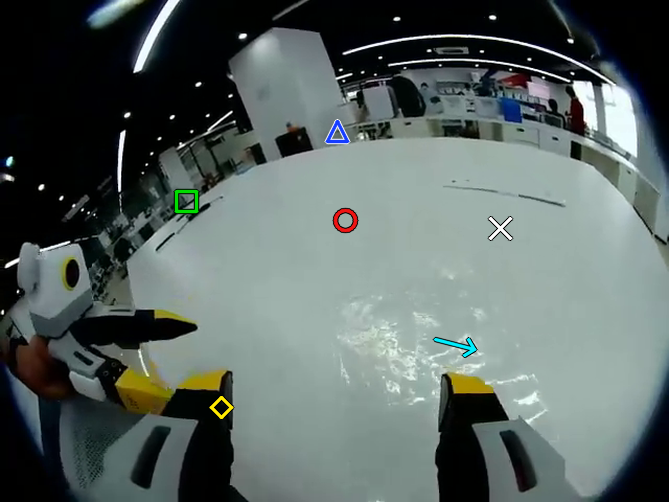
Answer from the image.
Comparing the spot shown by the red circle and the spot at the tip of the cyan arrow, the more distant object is the spot shown by the red circle.
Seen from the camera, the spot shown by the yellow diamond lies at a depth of 6.9 centimeters.
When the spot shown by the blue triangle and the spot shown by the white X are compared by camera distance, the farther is the spot shown by the blue triangle.
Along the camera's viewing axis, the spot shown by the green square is 442.1 centimeters out.
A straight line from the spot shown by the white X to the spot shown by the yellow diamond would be 38.1 centimeters long.
